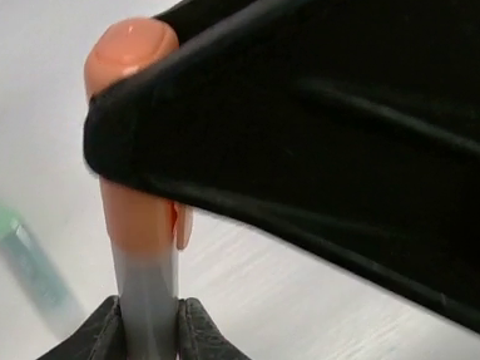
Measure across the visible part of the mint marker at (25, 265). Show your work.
Real size: about 2.4 cm
Edges: (13, 273), (45, 252)
Size in pixels = sqrt((45 - 13)^2 + (273 - 252)^2) = 38 px
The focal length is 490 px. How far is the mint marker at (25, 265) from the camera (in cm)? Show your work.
Depth = focal length * real size / size in pixels = 490 * 2.4 / 38 = 30.9 cm
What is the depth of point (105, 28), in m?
0.327
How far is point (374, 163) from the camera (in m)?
0.070
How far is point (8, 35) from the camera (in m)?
0.326
